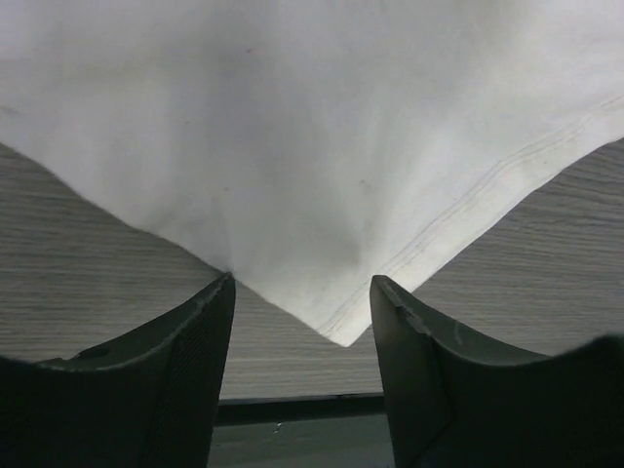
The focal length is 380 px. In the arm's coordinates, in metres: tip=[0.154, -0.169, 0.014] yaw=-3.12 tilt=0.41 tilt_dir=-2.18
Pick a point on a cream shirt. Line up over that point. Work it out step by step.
Cream shirt: at (312, 147)
Going straight down, the gripper lands at: (299, 271)
Offset right in the image: about 0.005 m
Offset up in the image: about 0.052 m
Image right, in the arm's axes = (cos(yaw), sin(yaw)) = (cos(-3.12), sin(-3.12)) = (-1.000, -0.022)
Image up, in the arm's axes = (-sin(yaw), cos(yaw)) = (0.022, -1.000)
Move = offset right * image right + offset up * image up = 0.005 * (-1.000, -0.022) + 0.052 * (0.022, -1.000) = (-0.004, -0.052) m
Target = tip + move = (0.154, -0.169) + (-0.004, -0.052) = (0.150, -0.221) m
Length of the move = sqrt((-0.004)^2 + (-0.052)^2) = 0.052 m
Lined up before the move (within 0.02 m)? 0.052 >= 0.02, so no
